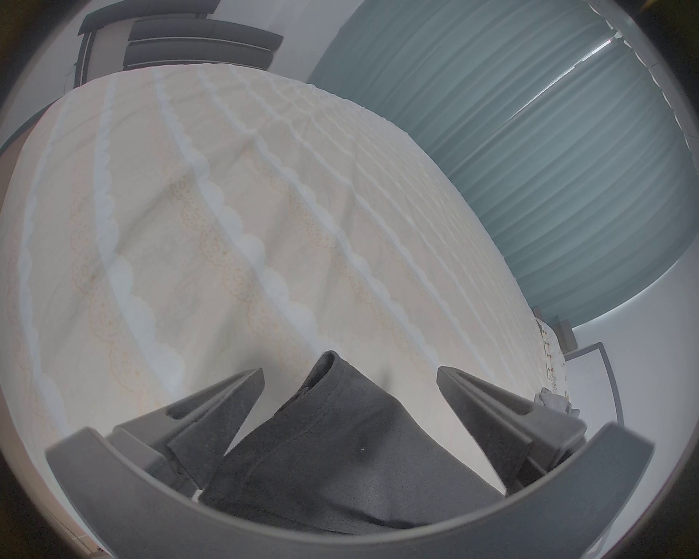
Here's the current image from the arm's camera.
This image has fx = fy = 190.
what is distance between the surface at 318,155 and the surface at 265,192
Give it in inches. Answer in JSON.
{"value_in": 4.8}
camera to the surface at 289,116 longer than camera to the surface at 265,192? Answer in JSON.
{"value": true}
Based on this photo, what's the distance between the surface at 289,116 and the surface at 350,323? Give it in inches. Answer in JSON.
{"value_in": 12.6}
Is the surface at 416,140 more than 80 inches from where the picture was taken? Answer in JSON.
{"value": false}
